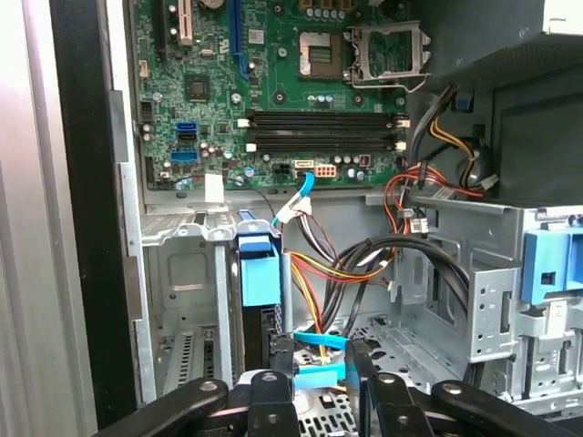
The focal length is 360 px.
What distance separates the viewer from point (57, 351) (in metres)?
0.33

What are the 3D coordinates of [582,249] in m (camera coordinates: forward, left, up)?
(0.233, -0.190, -0.018)

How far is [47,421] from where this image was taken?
13.26 inches

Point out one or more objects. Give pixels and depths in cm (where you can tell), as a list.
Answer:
- disk (260, 300): 20.1 cm
- bundled coloured cables (346, 264)
- green motherboard (273, 82): 32.3 cm

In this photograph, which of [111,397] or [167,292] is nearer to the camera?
[111,397]

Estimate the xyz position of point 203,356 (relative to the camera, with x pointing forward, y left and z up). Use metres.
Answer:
(0.293, 0.072, -0.109)

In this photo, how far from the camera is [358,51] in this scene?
1.085 ft

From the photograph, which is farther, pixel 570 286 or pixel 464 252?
pixel 464 252

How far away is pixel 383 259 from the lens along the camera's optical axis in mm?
328

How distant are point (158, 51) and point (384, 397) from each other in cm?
30.3

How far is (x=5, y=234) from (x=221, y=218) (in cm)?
20.3

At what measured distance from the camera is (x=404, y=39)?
33.5 centimetres

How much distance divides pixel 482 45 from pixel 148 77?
263mm

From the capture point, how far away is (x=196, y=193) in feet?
1.08

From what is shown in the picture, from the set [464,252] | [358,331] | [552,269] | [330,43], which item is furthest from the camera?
[358,331]

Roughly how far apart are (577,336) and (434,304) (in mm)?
146

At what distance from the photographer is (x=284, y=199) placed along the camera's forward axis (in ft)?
1.15

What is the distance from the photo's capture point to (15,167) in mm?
304
